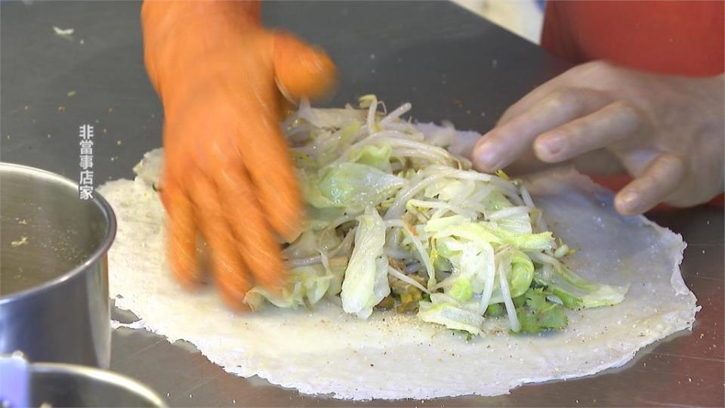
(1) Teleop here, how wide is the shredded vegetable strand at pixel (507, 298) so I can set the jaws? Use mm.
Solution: 5 millimetres
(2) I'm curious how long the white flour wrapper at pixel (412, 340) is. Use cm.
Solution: 34.9 centimetres
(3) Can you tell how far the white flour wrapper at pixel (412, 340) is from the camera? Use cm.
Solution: 80.2 centimetres
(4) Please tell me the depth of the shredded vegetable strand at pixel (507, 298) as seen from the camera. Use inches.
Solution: 32.2 inches
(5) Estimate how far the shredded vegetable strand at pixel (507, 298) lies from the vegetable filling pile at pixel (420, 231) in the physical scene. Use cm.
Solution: 7.2 centimetres
